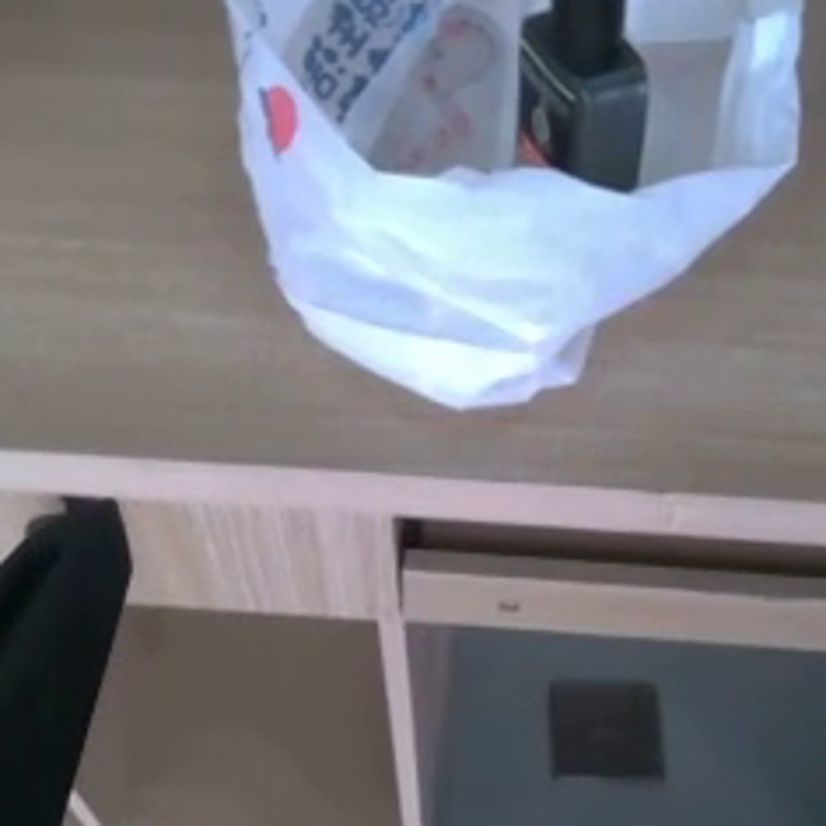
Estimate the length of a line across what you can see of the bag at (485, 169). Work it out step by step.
Actual size: about 23.4 cm
Edge pixels: (246, 169), (789, 169)
Size in pixels = 789 - 246 = 543 px
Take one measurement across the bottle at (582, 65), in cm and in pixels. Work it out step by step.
Actual size: about 5.3 cm
Edge pixels: (521, 63), (640, 68)
Size in pixels = sqrt((640 - 521)^2 + (68 - 63)^2) = 119 px
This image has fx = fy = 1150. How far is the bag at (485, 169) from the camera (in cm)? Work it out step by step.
Distance from the camera = focal length * actual size / size in pixels = 1150 * 23.4 / 543 = 49.6 cm
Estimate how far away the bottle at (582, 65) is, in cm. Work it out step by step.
Distance from the camera = focal length * actual size / size in pixels = 1150 * 5.3 / 119 = 51.2 cm
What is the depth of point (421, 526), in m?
0.58
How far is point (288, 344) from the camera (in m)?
0.52
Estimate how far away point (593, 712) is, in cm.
121.4
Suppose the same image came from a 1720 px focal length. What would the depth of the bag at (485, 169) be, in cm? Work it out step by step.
Distance from the camera = focal length * actual size / size in pixels = 1720 * 23.4 / 543 = 74.1 cm
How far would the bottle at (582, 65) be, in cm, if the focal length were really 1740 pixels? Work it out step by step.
Distance from the camera = focal length * actual size / size in pixels = 1740 * 5.3 / 119 = 77.5 cm
